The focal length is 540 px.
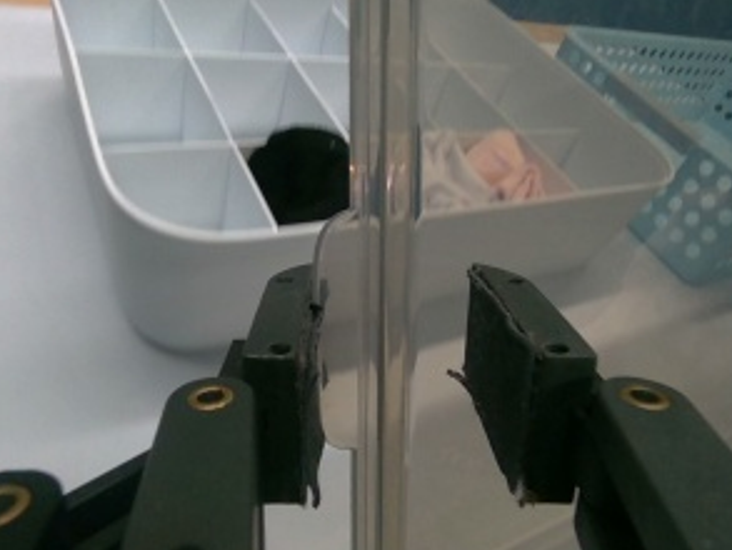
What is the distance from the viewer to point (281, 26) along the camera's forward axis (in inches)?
14.88

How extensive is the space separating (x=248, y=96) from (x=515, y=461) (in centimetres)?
29.0

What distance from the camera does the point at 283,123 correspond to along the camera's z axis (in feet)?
1.109

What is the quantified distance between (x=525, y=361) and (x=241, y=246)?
127mm

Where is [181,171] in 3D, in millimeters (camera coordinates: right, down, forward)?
(-83, -47, 240)

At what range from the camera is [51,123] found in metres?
0.300

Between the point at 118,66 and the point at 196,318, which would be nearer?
the point at 196,318

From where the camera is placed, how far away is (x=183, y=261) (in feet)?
0.594

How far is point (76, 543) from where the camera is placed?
5.9 cm

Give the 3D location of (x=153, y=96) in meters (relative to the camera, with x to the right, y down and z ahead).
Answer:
(-0.116, -0.098, 0.292)

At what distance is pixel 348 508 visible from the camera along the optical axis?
8.09 inches

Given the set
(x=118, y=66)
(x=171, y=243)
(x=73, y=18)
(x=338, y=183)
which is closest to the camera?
(x=171, y=243)

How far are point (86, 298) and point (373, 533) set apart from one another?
19.2cm

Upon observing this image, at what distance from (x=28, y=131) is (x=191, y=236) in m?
0.189

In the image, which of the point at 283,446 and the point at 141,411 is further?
the point at 141,411

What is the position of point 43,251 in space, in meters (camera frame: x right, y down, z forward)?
(-0.148, -0.011, 0.241)

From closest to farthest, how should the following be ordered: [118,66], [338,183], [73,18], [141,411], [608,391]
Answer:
[608,391] → [141,411] → [338,183] → [118,66] → [73,18]

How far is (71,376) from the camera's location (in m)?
0.207

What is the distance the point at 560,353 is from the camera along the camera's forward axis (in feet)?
0.242

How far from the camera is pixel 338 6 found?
1.277 feet

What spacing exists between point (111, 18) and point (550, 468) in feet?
1.156

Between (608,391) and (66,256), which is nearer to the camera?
(608,391)

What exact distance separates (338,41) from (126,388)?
0.942 feet
